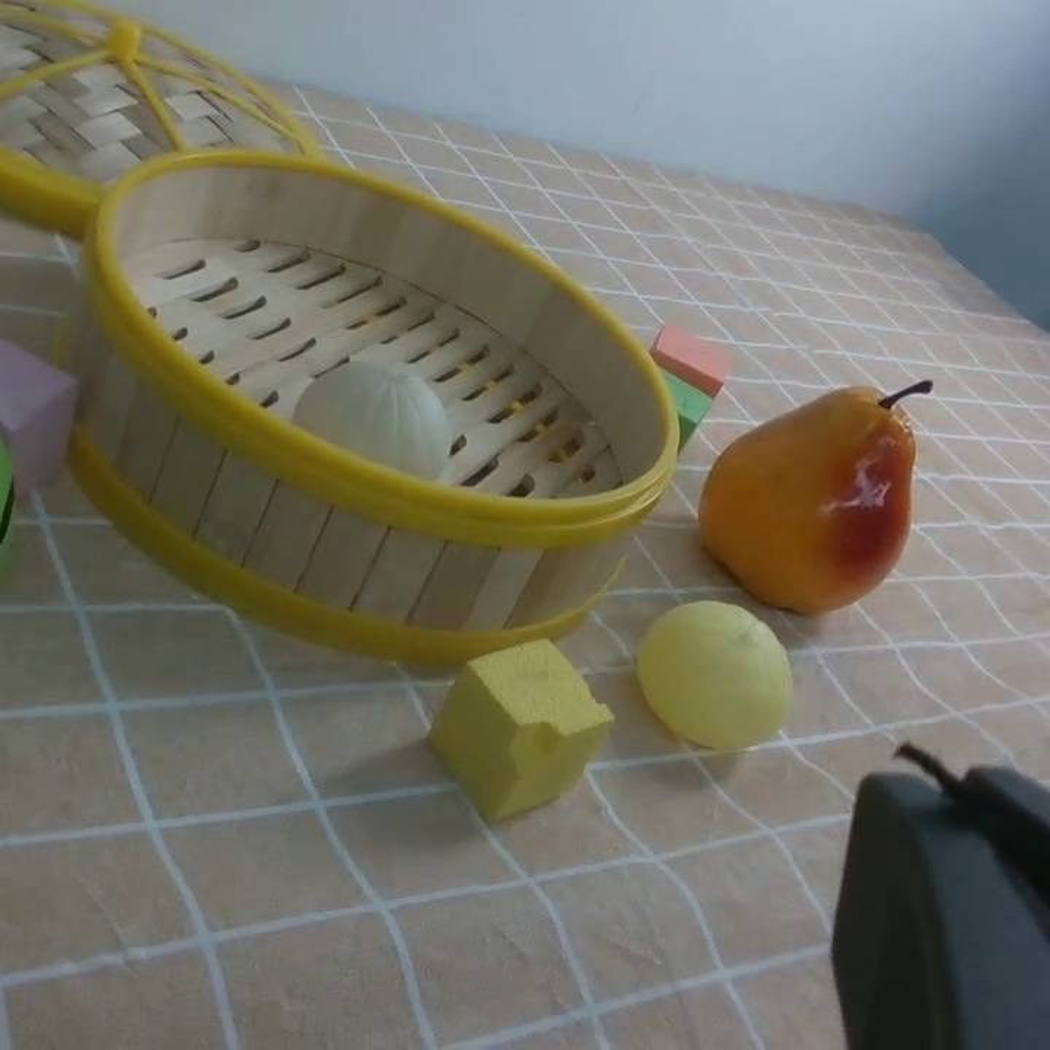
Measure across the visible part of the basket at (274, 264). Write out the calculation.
Real span ≈ 19.4 cm
Edge pixels: (86, 285), (627, 545)
Span in pixels = sqrt((627 - 86)^2 + (545 - 285)^2) = 600 px
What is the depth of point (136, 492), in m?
0.41
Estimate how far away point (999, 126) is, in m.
1.13
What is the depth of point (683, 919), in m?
0.38
